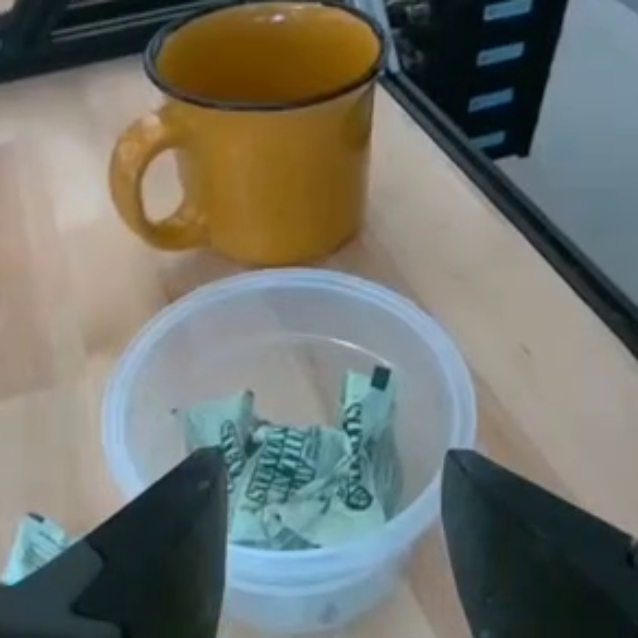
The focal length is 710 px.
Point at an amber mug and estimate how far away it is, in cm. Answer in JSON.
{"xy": [263, 66], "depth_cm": 36.1}
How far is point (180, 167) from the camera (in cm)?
34.3
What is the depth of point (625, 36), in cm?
218.1
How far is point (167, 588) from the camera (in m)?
0.07
